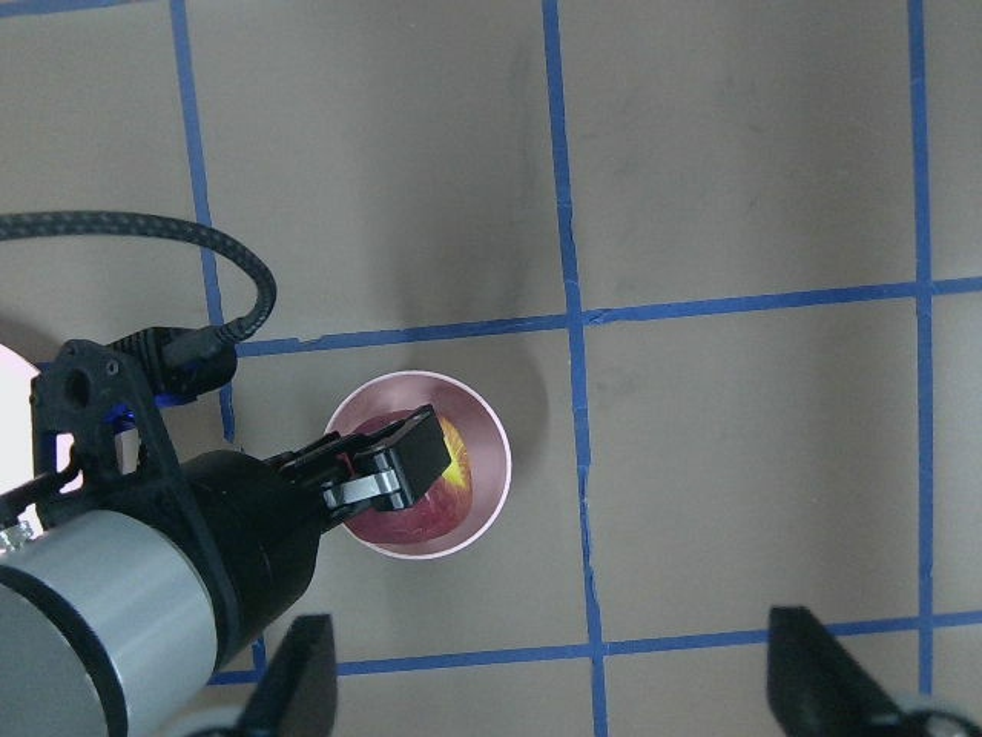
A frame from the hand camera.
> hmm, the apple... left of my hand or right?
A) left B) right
A
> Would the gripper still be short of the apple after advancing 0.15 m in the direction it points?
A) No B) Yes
B
